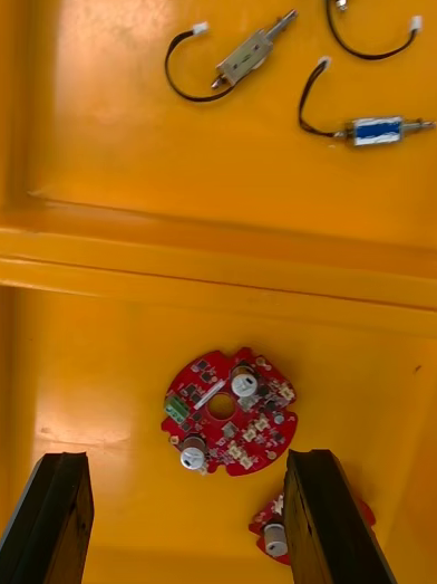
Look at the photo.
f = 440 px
- the round red circuit board at (230, 425) distance to camera: 312 millimetres
- the spot at (128, 206) depth value: 269 millimetres
- distance from the spot at (128, 206) to the round red circuit board at (230, 425): 165 millimetres
- direct distance the spot at (149, 34)–the spot at (340, 37): 111 millimetres
